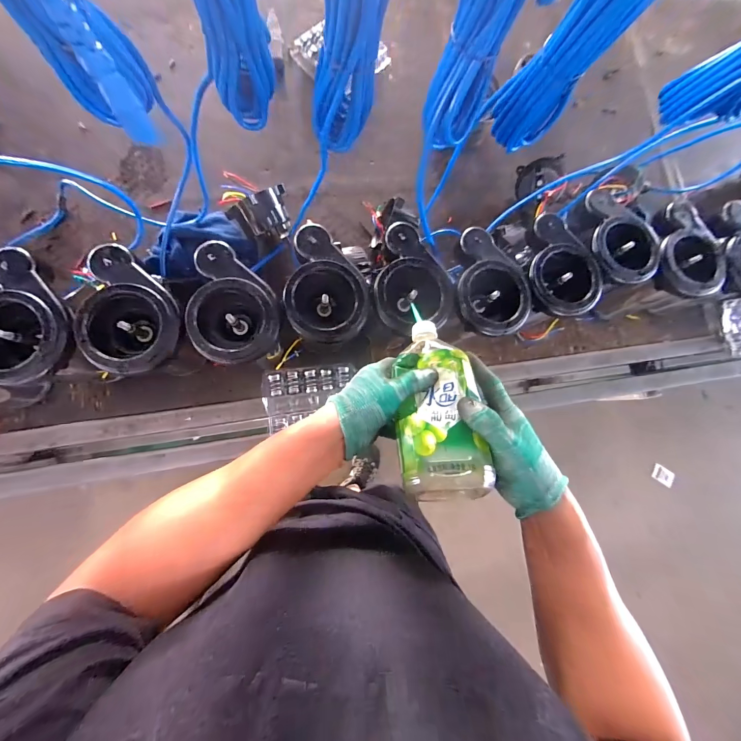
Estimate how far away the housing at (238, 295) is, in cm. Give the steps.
Edge pixels: (221, 241), (221, 364)
Actual size: about 17.4 cm
Size in pixels = 364 - 241 = 123 px
Focal length: about 330 px
Distance from the camera = focal length * actual size / size in pixels = 330 * 17.4 / 123 = 46.7 cm
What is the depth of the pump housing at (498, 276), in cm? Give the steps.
Edge pixels: (484, 229), (484, 335)
Actual size: about 16.7 cm
Size in pixels = 335 - 229 = 106 px
Distance from the camera = focal length * actual size / size in pixels = 330 * 16.7 / 106 = 52.0 cm
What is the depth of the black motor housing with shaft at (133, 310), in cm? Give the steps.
Edge pixels: (122, 246), (123, 377)
Actual size: about 17.7 cm
Size in pixels = sqrt((123 - 122)^2 + (377 - 246)^2) = 131 px
Distance from the camera = focal length * actual size / size in pixels = 330 * 17.7 / 131 = 44.6 cm
